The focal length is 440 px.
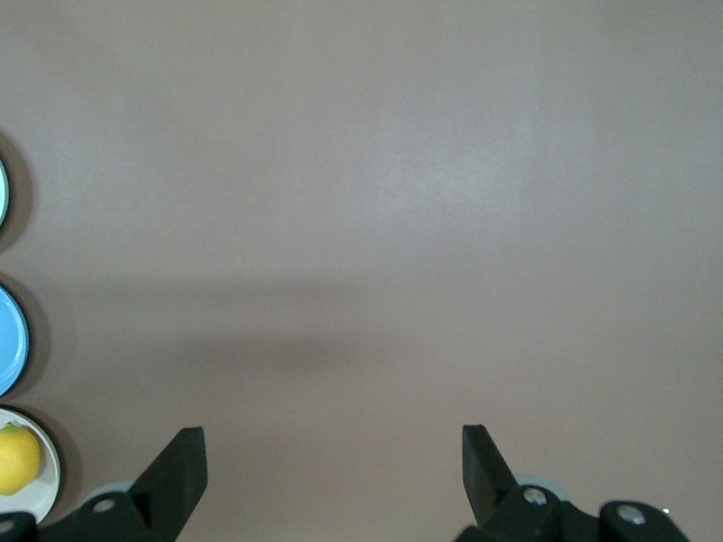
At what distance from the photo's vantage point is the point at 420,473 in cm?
61.8

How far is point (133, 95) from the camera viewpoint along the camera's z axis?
57.0 cm

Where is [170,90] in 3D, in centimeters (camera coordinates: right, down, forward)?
(-25.5, -23.9, 56.9)

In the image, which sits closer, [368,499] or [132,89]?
[132,89]

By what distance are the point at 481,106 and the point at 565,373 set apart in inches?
14.79

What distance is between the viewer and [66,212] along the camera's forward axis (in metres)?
0.59

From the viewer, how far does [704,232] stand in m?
0.57

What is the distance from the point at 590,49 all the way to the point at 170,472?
2.123 feet

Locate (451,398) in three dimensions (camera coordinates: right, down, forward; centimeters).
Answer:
(12.0, 17.4, 60.5)

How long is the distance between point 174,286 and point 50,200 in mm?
203

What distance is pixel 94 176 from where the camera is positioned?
583 millimetres

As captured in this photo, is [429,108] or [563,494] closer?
[429,108]

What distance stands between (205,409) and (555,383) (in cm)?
49.0

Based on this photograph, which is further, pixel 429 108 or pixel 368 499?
pixel 368 499

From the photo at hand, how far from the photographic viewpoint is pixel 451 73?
1.832 feet

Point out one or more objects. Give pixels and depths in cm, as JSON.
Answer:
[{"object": "lemon", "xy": [17, 457], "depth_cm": 58.1}]

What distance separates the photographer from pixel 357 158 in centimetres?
57.3

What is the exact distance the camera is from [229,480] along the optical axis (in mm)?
626
